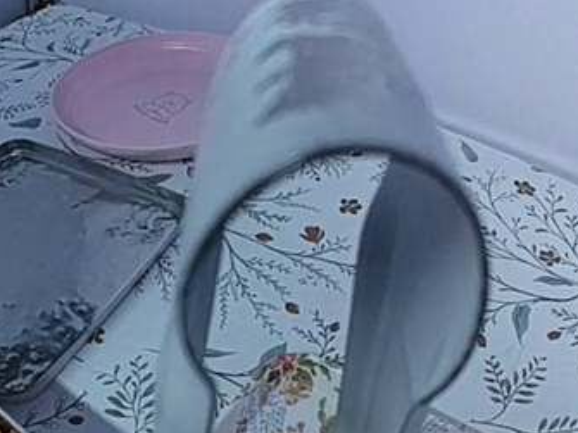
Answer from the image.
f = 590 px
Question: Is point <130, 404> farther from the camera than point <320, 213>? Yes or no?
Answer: No.

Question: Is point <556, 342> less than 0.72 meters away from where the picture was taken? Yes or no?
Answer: Yes.

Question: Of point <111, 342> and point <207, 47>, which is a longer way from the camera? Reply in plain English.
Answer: Out of point <111, 342> and point <207, 47>, the one further from the camera is point <207, 47>.

